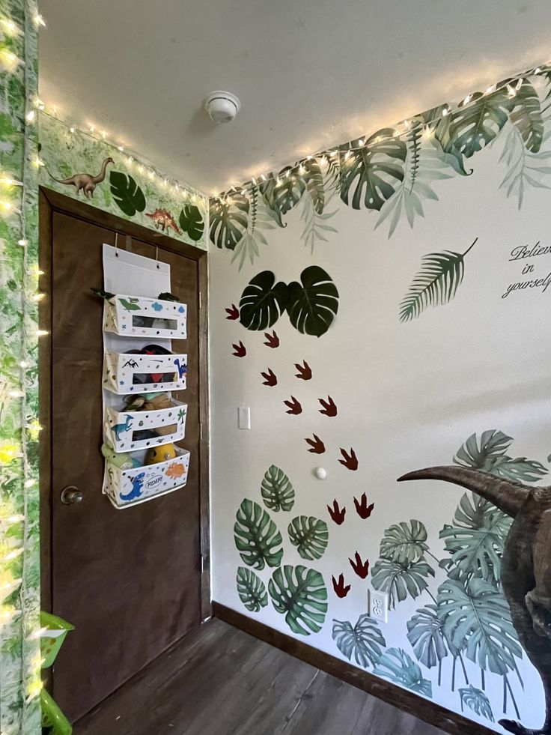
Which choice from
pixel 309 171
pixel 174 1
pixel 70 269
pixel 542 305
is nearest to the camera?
pixel 174 1

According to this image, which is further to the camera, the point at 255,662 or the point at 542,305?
the point at 255,662

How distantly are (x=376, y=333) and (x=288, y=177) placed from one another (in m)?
0.92

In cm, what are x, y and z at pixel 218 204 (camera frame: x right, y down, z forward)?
(-33, -95, 197)

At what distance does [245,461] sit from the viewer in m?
1.85

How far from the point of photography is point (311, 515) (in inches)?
64.3

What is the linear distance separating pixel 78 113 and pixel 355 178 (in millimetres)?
1173

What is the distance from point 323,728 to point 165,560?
3.16 feet

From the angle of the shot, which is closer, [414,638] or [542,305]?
[542,305]

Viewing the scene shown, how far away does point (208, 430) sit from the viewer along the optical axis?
198 centimetres

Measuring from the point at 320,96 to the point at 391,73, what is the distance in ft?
0.85

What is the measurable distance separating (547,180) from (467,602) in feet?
5.08

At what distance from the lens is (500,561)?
48.3 inches

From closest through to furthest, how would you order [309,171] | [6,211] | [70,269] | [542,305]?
1. [6,211]
2. [542,305]
3. [70,269]
4. [309,171]

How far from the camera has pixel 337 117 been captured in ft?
4.56

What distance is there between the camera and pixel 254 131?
145 cm

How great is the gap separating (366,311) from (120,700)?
201cm

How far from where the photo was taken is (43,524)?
50.4 inches

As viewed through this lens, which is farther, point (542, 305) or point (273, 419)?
point (273, 419)

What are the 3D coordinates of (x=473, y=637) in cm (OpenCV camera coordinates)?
(75, 102, 127)

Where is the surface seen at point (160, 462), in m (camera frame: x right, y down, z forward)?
(-0.54, 0.45, 1.60)

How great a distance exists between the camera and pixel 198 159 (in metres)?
1.65

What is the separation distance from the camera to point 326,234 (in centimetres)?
159
